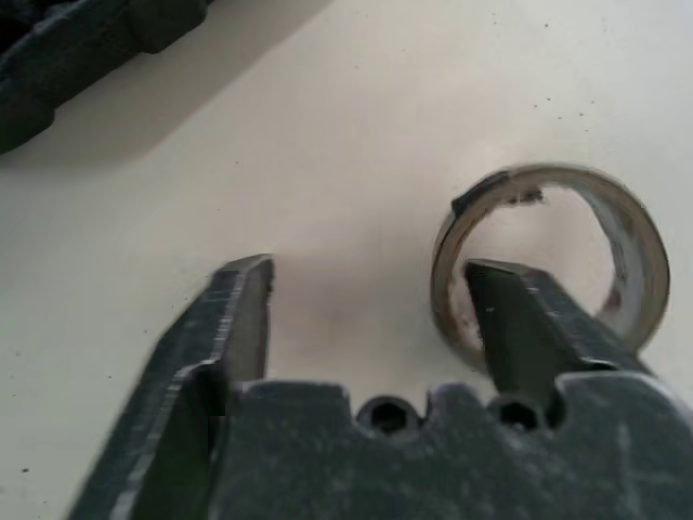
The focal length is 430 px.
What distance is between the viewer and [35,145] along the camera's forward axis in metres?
0.10

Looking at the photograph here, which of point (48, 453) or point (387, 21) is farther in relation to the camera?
point (387, 21)

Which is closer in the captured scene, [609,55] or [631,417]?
[631,417]

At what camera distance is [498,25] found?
0.12 metres

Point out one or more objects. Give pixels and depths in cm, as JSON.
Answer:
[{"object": "table", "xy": [356, 131], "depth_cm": 11.3}, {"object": "tape roll", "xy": [548, 254], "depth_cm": 10.5}]

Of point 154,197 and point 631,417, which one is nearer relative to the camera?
point 631,417

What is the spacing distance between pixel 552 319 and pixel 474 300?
0.107 feet

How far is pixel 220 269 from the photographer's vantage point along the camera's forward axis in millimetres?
99

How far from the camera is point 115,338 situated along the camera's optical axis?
10.0 centimetres

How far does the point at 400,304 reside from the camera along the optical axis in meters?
0.11

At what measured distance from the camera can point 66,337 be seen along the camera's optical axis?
0.10 m

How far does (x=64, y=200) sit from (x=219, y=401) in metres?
0.07

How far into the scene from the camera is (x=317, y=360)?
0.341 ft

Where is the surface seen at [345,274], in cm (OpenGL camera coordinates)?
(0.1, -0.4, -10.8)

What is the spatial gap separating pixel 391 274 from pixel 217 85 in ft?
0.21

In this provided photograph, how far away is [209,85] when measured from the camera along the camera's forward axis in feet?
0.35

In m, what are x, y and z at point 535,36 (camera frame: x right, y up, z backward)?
(0.056, 0.064, -0.124)

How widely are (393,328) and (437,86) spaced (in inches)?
2.62
